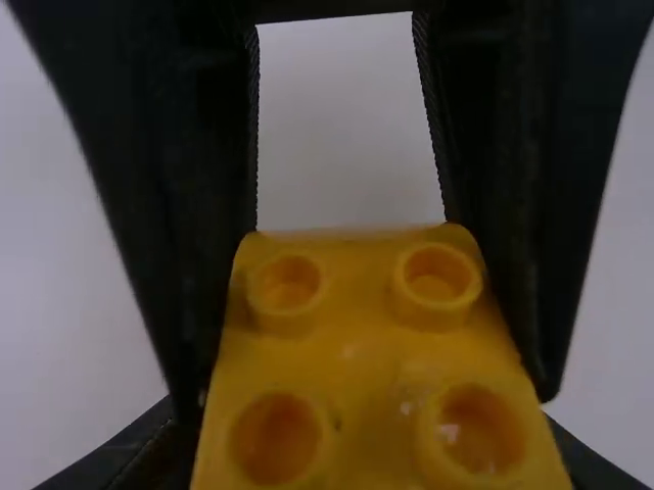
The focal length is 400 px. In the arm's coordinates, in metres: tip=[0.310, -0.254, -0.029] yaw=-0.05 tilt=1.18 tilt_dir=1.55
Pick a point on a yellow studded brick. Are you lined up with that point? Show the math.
Yellow studded brick: pixel (358, 353)
Going straight down, the gripper lands at: (337, 393)
Error right in the picture ≈ 0.006 m
Error up in the picture ≈ -0.015 m (measured in the arm's xy plane; from this camera angle, the point appears above the landing spot)
Picture right, in the arm's axes = (cos(yaw), sin(yaw)) = (cos(-0.05), sin(-0.05)) = (0.999, -0.050)
Picture up, in the arm's axes = (-sin(yaw), cos(yaw)) = (0.050, 0.999)
Move = error right · picture right + error up · picture up = 0.006 · (0.999, -0.050) + (-0.015) · (0.050, 0.999) = (0.005, -0.015) m
New position = tip + move = (0.310, -0.254) + (0.005, -0.015) = (0.315, -0.269) m
Length of the move = √(0.005² + (-0.015)²) = 0.016 m
Lined up (within 0.02 m)? 0.016 < 0.02, so yes
